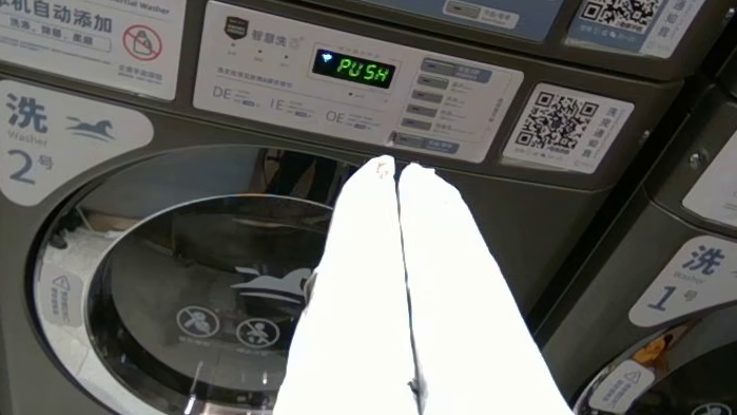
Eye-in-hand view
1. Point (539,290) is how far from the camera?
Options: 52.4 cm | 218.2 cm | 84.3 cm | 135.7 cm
84.3 cm
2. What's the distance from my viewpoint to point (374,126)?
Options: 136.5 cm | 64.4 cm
64.4 cm
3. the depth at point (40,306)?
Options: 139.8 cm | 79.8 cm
79.8 cm
